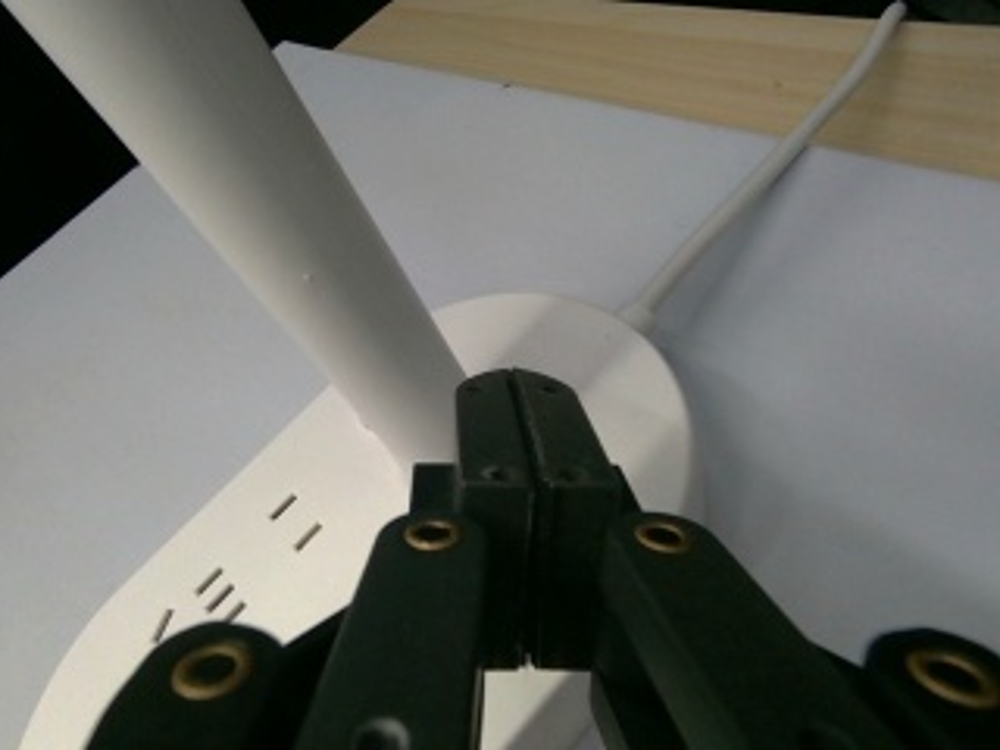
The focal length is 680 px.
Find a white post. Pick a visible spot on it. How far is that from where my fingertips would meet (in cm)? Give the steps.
Where the fingertips would meet: at (493, 414), depth ≈ 11.2 cm
White post: at (167, 60), depth ≈ 7.7 cm
Forward = object depth - fingertip depth = 7.7 - 11.2 = -3.5 cm
Right of the fingertips ≈ -4.0 cm
Down from the fingertips ≈ -4.2 cm
Total distance = √(forward² + right² + down²) = √((-3.5)² + (-4.0)² + (-4.2)²) = 6.8 cm
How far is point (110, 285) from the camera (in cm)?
33.5
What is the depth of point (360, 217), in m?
0.103
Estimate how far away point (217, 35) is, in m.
0.078
